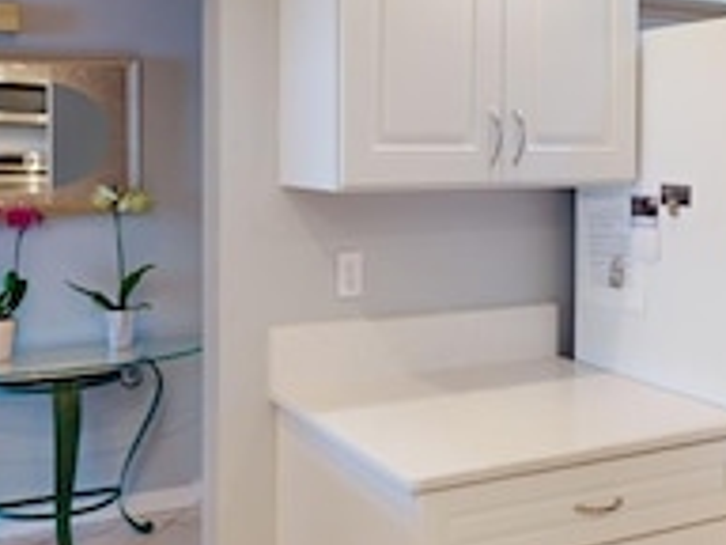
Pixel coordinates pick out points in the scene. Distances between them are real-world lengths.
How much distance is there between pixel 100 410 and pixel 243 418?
171 centimetres

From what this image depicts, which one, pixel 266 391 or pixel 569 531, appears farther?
pixel 266 391

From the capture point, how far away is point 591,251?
9.00 ft

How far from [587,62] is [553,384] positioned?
2.63 feet

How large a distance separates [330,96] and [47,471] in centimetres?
233

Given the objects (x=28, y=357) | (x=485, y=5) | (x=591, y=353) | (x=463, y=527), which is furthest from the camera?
(x=28, y=357)

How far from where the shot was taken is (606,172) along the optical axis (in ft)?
8.27

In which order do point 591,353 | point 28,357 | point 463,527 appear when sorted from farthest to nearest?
1. point 28,357
2. point 591,353
3. point 463,527

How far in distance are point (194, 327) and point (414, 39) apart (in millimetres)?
2109

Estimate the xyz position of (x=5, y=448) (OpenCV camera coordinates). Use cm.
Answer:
(-140, 68, 377)

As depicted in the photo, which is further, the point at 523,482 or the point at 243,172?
the point at 243,172

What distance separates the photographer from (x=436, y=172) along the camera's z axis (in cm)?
228

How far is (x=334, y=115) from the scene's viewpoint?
2.17 metres

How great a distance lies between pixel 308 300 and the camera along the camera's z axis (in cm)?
249

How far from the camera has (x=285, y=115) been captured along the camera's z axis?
2392 millimetres

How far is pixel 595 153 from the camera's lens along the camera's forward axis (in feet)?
8.17

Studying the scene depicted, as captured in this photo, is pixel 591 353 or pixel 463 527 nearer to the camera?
pixel 463 527

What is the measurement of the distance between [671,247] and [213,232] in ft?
3.67

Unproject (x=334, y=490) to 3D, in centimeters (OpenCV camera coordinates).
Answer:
(-7, 48, 218)

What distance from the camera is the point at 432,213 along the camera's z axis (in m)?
2.66

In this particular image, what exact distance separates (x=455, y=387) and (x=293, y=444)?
44 cm

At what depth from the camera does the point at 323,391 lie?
249 cm

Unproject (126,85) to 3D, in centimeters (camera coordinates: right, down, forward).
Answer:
(-94, -74, 386)
